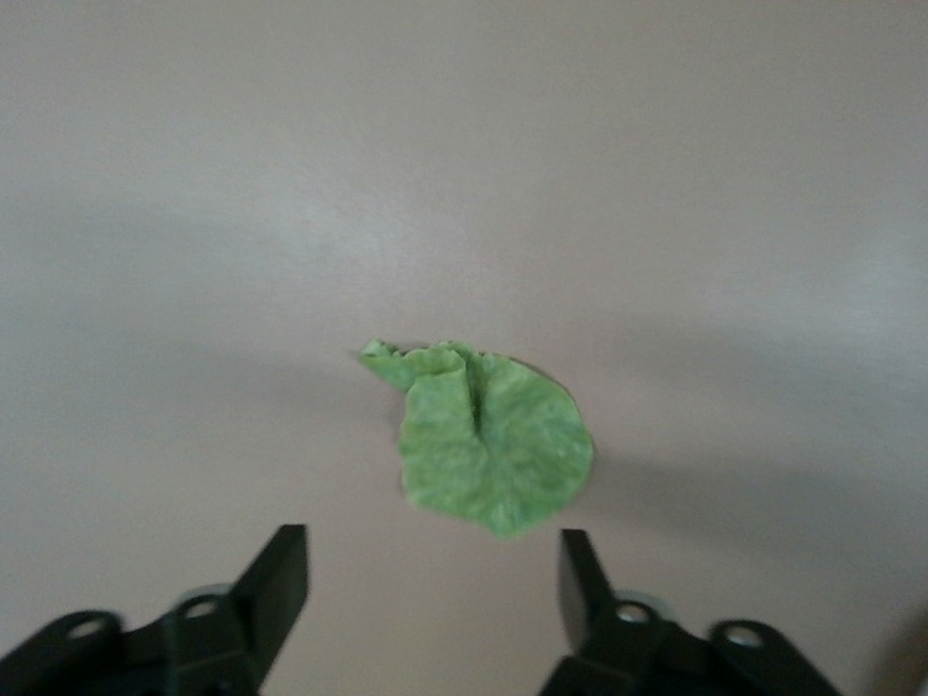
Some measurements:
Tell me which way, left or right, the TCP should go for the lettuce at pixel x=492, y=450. right
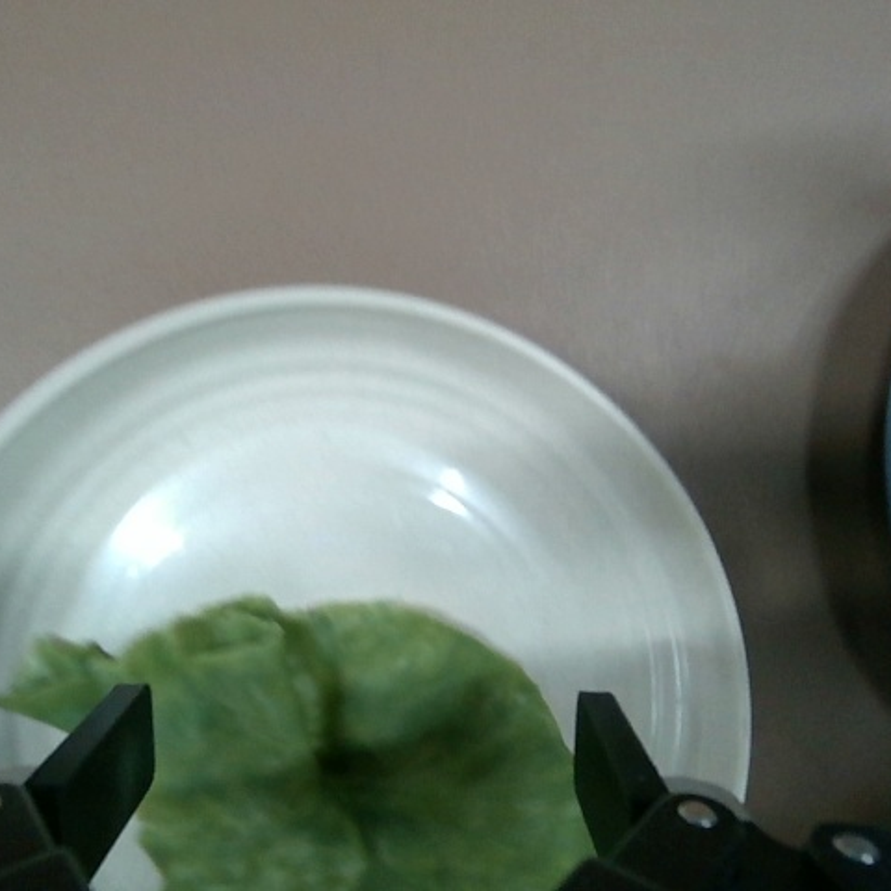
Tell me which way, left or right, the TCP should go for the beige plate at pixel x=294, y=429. left
